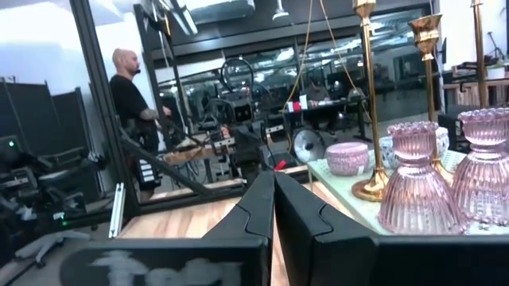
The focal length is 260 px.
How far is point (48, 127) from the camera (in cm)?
262.6
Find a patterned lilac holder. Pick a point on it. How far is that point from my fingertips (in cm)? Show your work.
Where the fingertips would meet: at (279, 186), depth ≈ 10.9 cm
Patterned lilac holder: at (347, 156), depth ≈ 37.6 cm
Ahead = object depth - fingertip depth = 37.6 - 10.9 = 26.7 cm
Right of the fingertips ≈ 12.5 cm
Down from the fingertips ≈ 0.2 cm
Total distance = sqrt(ahead^2 + right^2 + down^2) = sqrt(26.7^2 + 12.5^2 + 0.2^2) = 29.5 cm
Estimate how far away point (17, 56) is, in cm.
266.5
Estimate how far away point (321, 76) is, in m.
3.824
